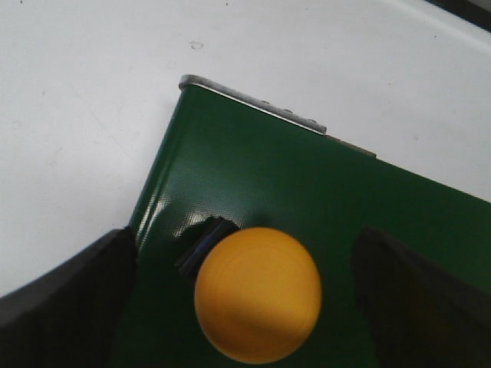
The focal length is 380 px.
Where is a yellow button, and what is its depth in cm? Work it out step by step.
Pixel: (257, 294)
Edge pixels: (207, 338), (297, 240)
Size in the image = sqrt((297 - 207)**2 + (338 - 240)**2) = 133 px
Actual size ~ 4.2 cm
Depth = focal length * actual size / size in the image = 380 * 4.2 / 133 = 12.0 cm
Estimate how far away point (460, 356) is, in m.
0.070
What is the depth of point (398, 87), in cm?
29.8
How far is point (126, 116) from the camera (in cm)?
25.0
